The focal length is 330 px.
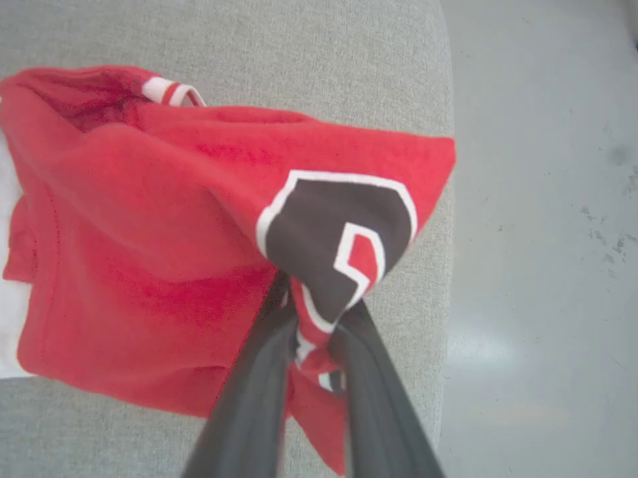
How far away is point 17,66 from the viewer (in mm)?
162

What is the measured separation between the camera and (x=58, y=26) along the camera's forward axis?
6.76 inches

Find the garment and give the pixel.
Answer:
[141,232]

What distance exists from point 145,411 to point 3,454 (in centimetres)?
6.8

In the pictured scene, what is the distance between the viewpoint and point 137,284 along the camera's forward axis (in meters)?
0.12

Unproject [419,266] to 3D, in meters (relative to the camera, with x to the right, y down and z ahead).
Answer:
(0.070, 0.019, 0.234)

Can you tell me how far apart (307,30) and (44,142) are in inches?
7.04

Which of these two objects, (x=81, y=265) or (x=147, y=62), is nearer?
(x=81, y=265)

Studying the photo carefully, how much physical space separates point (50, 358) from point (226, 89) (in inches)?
6.63

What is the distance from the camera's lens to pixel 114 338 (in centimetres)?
12.6

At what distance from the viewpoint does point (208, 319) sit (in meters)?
0.12

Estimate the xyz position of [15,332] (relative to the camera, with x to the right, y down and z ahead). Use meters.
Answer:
(-0.148, 0.046, 0.148)

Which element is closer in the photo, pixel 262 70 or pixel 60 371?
pixel 60 371

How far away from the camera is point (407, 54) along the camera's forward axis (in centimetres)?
25.3

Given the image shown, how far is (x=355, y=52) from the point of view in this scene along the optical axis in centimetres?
23.5

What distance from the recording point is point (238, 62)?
202 mm

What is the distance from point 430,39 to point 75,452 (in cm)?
36.3

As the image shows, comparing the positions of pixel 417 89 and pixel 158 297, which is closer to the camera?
pixel 158 297
